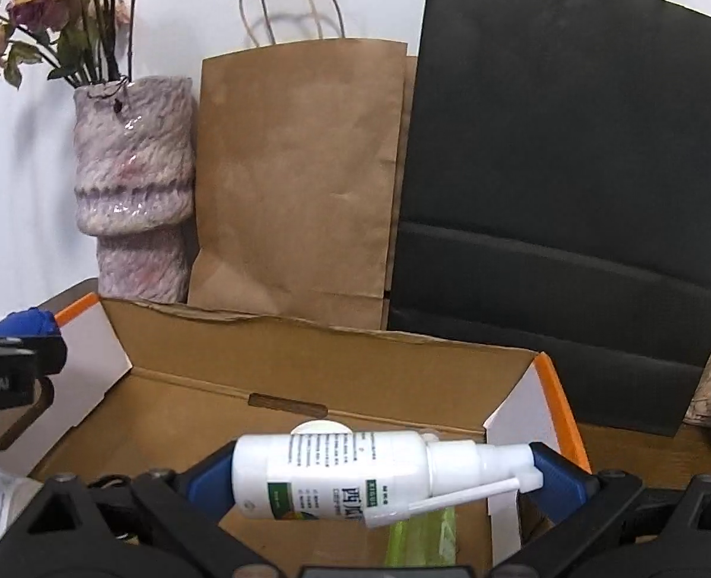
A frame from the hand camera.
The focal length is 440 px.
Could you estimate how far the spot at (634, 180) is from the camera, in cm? around 24 centimetres
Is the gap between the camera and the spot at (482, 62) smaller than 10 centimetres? no
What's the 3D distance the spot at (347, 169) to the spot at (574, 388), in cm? around 24 centimetres
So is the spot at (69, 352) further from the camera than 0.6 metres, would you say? no
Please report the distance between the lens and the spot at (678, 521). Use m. around 0.05 metres
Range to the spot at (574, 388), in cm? around 29 centimetres
